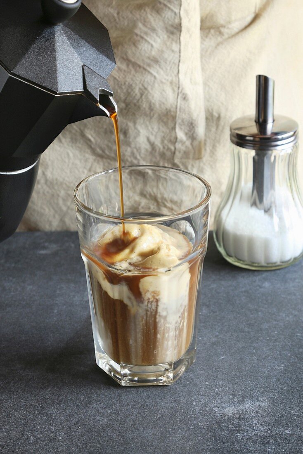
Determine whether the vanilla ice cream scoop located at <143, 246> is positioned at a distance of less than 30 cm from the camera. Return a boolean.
false
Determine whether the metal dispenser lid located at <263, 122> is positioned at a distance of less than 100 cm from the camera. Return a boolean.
true
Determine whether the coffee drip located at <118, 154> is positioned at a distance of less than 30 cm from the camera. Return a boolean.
false
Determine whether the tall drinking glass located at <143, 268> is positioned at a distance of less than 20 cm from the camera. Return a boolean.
false
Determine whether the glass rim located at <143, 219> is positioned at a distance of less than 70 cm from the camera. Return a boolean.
true
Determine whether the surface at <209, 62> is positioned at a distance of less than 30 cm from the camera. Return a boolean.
false
